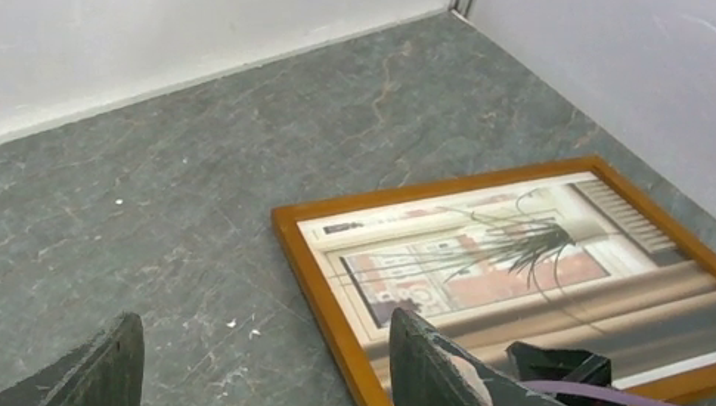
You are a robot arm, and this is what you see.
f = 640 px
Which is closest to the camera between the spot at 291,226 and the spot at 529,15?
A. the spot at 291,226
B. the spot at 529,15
A
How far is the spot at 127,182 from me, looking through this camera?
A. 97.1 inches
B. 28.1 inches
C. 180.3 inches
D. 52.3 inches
B
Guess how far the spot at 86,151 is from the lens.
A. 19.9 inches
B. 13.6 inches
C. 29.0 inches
C
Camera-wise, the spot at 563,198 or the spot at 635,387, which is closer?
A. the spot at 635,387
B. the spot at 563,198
A
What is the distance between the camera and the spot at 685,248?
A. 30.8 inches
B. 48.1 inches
A
